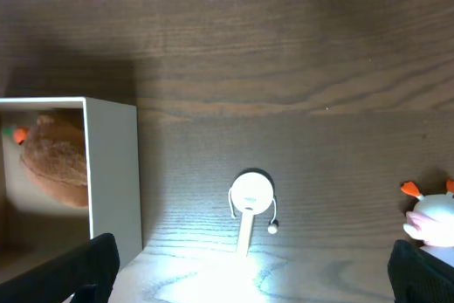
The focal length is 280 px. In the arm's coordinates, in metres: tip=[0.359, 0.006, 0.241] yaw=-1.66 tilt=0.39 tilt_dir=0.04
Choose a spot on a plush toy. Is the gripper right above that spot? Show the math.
Plush toy: pixel (441, 223)
Spot straight below the gripper: (263, 176)
Offset right in the image ≈ 0.188 m
Offset up in the image ≈ -0.043 m
Image right, in the arm's axes = (cos(yaw), sin(yaw)) = (cos(-1.66), sin(-1.66)) = (-0.089, -0.996)
Image up, in the arm's axes = (-sin(yaw), cos(yaw)) = (0.996, -0.089)
Move = offset right × image right + offset up × image up = 0.188 × (-0.089, -0.996) + (-0.043) × (0.996, -0.089) = (-0.060, -0.183) m
Target = tip + move = (0.359, 0.006) + (-0.060, -0.183) = (0.299, -0.177) m
Distance to move = √((-0.060)² + (-0.183)²) = 0.193 m
Lined up (within 0.02 m)? 0.193 ≥ 0.02, so no
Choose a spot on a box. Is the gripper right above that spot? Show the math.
Box: pixel (30, 228)
Spot straight below the gripper: (263, 176)
Offset right in the image ≈ -0.307 m
Offset up in the image ≈ -0.073 m
Image right, in the arm's axes = (cos(yaw), sin(yaw)) = (cos(-1.66), sin(-1.66)) = (-0.089, -0.996)
Image up, in the arm's axes = (-sin(yaw), cos(yaw)) = (0.996, -0.089)
Move = offset right × image right + offset up × image up = -0.307 × (-0.089, -0.996) + (-0.073) × (0.996, -0.089) = (-0.045, 0.312) m
Target = tip + move = (0.359, 0.006) + (-0.045, 0.312) = (0.314, 0.318) m
Distance to move = √((-0.045)² + 0.312²) = 0.315 m
Lined up (within 0.02 m)? 0.315 ≥ 0.02, so no
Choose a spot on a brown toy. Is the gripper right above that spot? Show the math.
Brown toy: pixel (53, 141)
Spot straight below the gripper: (263, 176)
Offset right in the image ≈ -0.210 m
Offset up in the image ≈ 0.041 m
Image right, in the arm's axes = (cos(yaw), sin(yaw)) = (cos(-1.66), sin(-1.66)) = (-0.089, -0.996)
Image up, in the arm's axes = (-sin(yaw), cos(yaw)) = (0.996, -0.089)
Move = offset right × image right + offset up × image up = -0.210 × (-0.089, -0.996) + 0.041 × (0.996, -0.089) = (0.060, 0.206) m
Target = tip + move = (0.359, 0.006) + (0.060, 0.206) = (0.419, 0.212) m
Distance to move = √(0.060² + 0.206²) = 0.215 m
Lined up (within 0.02 m)? 0.215 ≥ 0.02, so no
